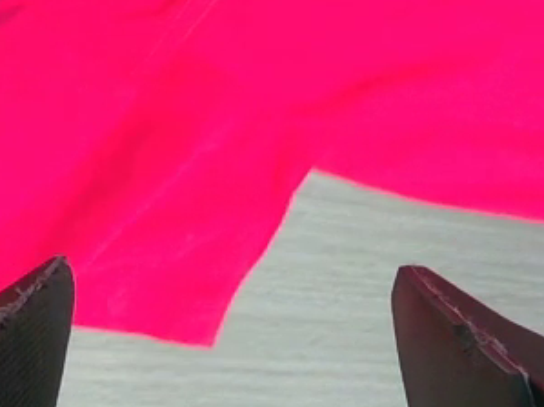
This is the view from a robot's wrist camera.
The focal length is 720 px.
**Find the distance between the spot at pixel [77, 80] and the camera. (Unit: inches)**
It's roughly 10.1 in from the lens.

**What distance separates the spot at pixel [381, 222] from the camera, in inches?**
I'd estimate 13.1 in.

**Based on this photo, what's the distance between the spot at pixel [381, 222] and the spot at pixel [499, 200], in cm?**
Roughly 6.4 cm in a straight line.

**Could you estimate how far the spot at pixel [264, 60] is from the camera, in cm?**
27.9 cm from the camera.

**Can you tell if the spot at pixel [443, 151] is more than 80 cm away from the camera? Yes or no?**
No.

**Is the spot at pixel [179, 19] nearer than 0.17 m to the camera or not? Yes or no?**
No.

